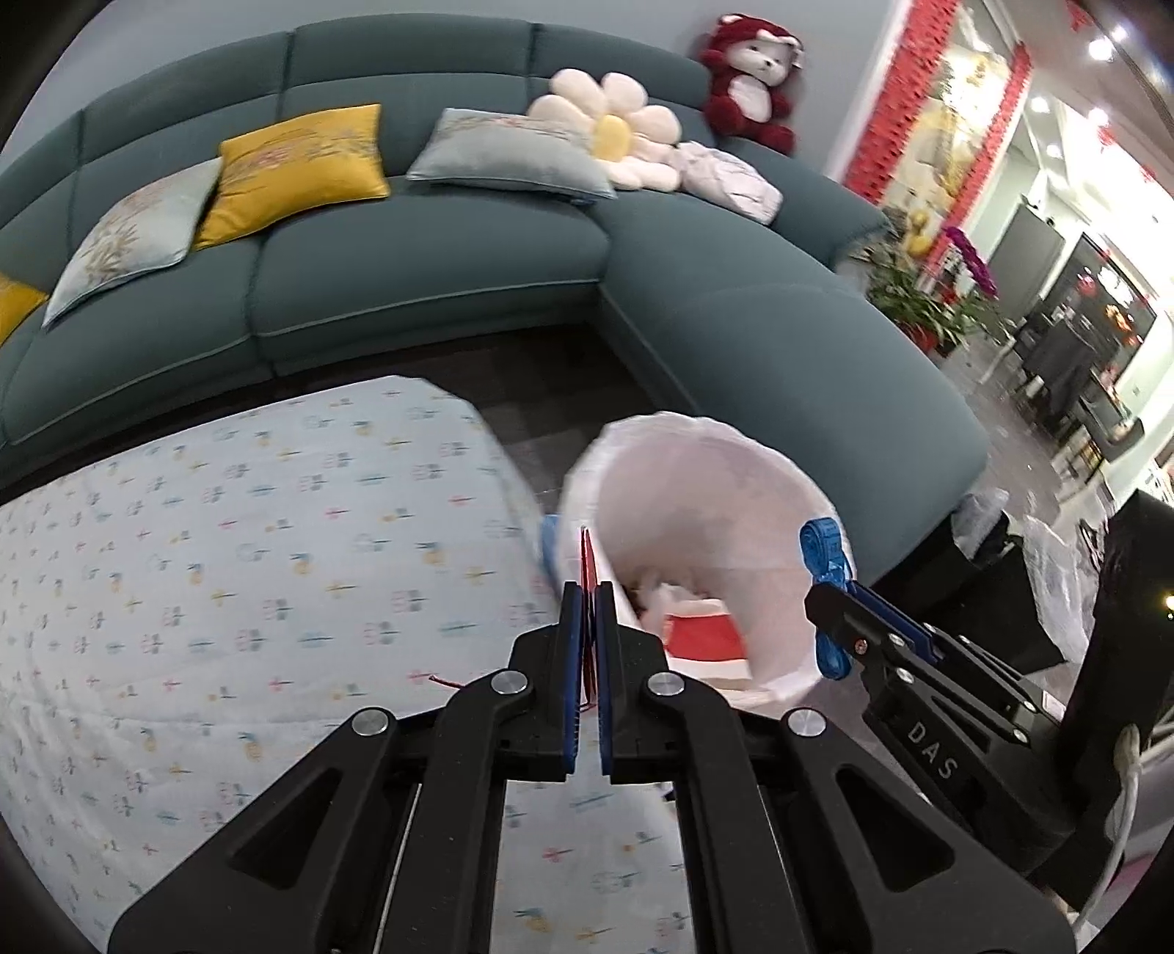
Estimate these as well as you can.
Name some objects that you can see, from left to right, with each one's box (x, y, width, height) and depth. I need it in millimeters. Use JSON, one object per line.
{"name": "yellow pillow", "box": [193, 103, 197, 147], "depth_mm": 576}
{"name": "light blue pillow", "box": [406, 108, 209, 92], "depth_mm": 722}
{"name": "white flower cushion", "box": [528, 69, 154, 123], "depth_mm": 1075}
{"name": "white trash bin", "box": [556, 412, 282, 290], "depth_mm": 457}
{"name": "white cloth", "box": [673, 142, 110, 83], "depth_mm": 1100}
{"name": "potted plant", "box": [867, 244, 128, 110], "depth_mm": 1297}
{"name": "black trash bin", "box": [872, 513, 137, 108], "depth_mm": 710}

